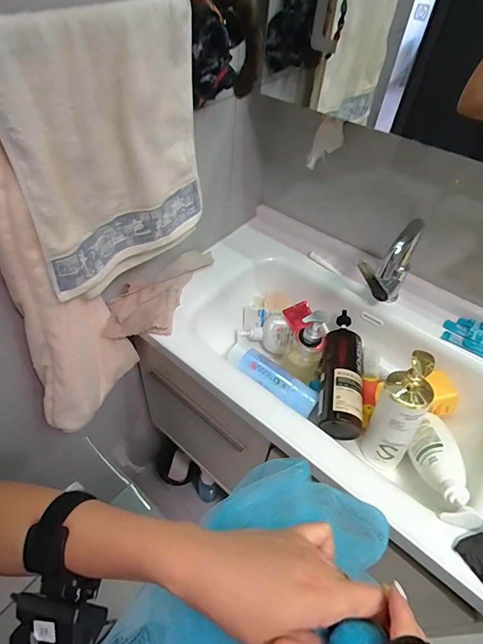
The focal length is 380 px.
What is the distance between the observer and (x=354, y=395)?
2.388 ft

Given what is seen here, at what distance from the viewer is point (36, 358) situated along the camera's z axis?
626 millimetres

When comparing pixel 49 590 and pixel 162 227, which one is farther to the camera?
pixel 162 227

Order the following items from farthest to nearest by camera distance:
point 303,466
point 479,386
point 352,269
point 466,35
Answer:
point 466,35 > point 352,269 > point 479,386 > point 303,466

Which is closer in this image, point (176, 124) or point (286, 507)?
point (286, 507)

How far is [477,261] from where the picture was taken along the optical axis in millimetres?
842

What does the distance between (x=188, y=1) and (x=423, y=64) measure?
1827 mm

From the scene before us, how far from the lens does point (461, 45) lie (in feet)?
5.558

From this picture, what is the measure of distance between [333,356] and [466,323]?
10.99 inches

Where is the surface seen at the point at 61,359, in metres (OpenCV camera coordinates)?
(-0.298, 0.061, 0.607)

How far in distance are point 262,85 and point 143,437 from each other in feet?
3.835

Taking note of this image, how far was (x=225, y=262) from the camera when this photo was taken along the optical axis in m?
0.917

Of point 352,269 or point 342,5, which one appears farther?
point 352,269

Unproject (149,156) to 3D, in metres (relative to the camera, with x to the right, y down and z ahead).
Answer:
(-0.141, -0.255, 0.555)

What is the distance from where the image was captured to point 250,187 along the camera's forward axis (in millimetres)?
939

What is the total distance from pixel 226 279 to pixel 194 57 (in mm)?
454

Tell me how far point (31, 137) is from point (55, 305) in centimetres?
24.1

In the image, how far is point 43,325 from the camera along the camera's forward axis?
0.555 meters

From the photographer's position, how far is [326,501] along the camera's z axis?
0.351 metres

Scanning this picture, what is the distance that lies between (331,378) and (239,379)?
18.7 cm

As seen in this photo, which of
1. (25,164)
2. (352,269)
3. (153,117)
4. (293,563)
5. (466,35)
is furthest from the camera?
(466,35)

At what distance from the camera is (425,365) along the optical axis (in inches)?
23.67

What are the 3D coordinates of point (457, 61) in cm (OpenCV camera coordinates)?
(98.7, -120.5, 173.2)
